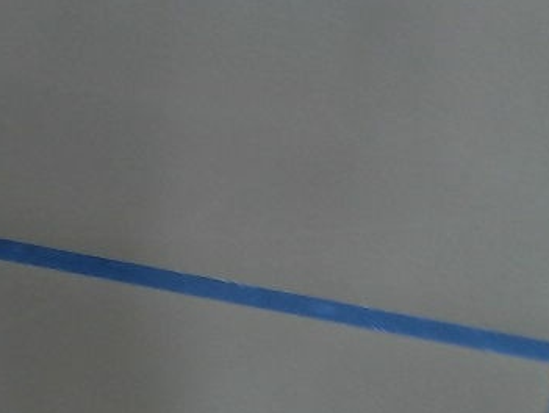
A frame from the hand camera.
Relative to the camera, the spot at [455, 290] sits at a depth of 35 cm.
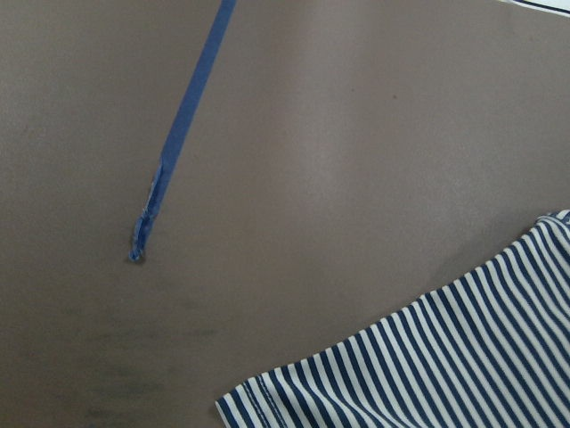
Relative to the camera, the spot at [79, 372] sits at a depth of 18 cm.
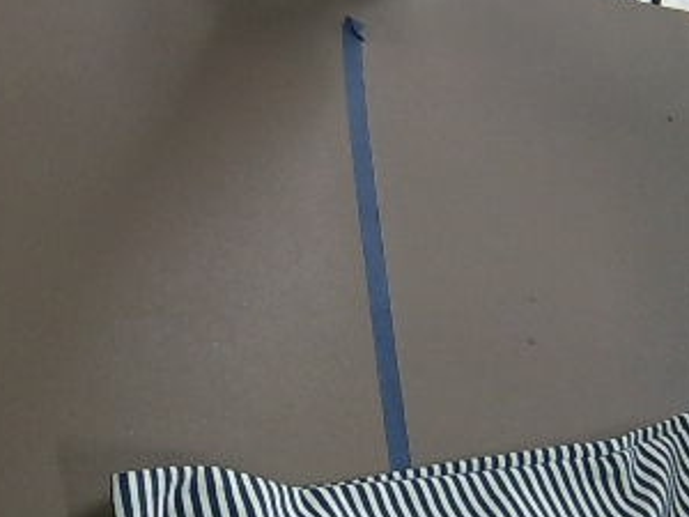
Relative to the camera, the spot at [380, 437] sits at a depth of 43 cm.
